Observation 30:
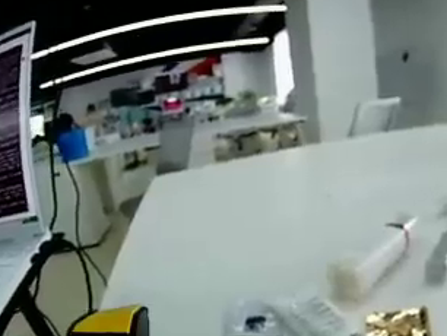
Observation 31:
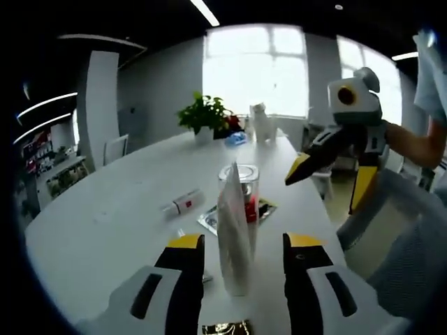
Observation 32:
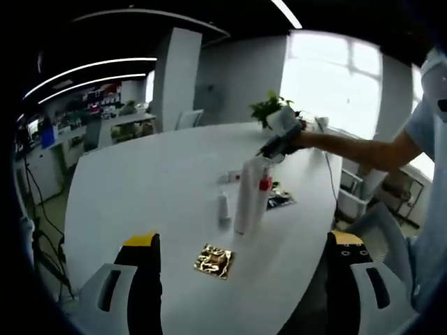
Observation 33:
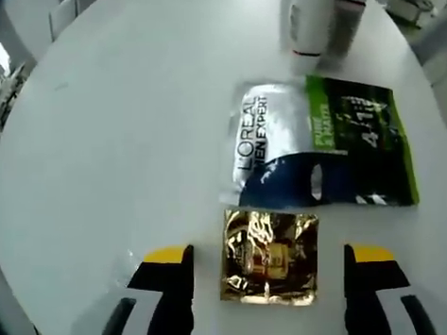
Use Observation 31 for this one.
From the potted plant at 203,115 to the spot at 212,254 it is 0.89 metres.
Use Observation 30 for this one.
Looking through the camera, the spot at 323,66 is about 2.62 metres away.
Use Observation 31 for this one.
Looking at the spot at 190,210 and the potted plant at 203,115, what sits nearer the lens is the spot at 190,210.
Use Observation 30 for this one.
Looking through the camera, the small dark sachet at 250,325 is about 0.30 metres away.
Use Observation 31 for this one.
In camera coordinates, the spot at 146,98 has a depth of 2.17 metres.
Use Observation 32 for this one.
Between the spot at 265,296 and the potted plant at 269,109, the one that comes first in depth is the spot at 265,296.
